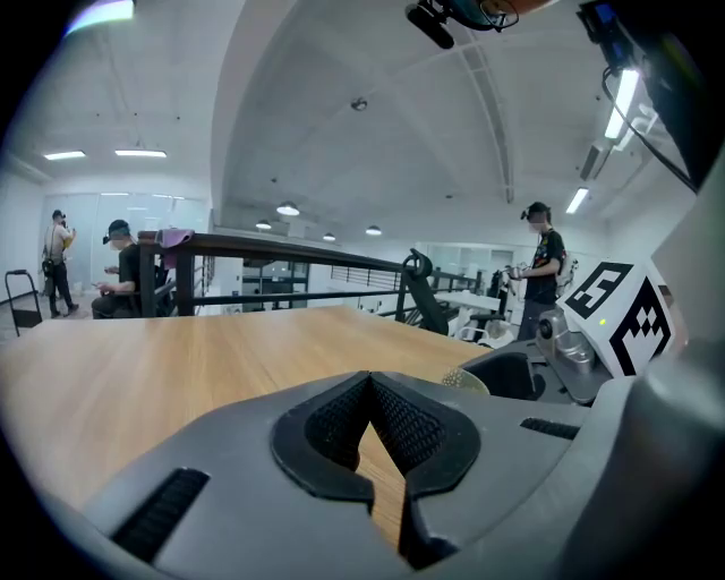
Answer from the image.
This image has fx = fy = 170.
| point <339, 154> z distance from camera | 10 feet |
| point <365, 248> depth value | 20 feet |
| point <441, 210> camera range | 16 feet |
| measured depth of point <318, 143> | 9 feet |
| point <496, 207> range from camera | 13 feet |
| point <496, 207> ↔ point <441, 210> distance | 5 feet |
